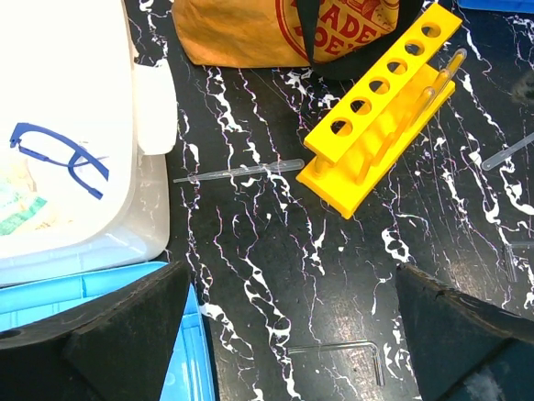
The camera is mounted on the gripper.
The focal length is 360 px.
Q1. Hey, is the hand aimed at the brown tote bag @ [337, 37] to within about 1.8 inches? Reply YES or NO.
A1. NO

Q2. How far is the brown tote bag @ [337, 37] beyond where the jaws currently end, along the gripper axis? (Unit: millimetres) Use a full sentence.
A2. To be level with the brown tote bag @ [337, 37], the gripper must still advance 344 millimetres.

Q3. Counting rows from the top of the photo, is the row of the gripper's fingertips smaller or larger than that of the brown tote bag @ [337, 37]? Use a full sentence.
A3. The row number is larger for the gripper's fingertips.

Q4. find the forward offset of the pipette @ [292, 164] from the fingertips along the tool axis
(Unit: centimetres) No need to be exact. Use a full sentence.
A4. Along where the gripper points, the separation between its tips and the pipette @ [292, 164] is 25 centimetres.

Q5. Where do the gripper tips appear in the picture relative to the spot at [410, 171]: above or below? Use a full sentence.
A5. In the picture, the gripper tips are below the spot at [410, 171].

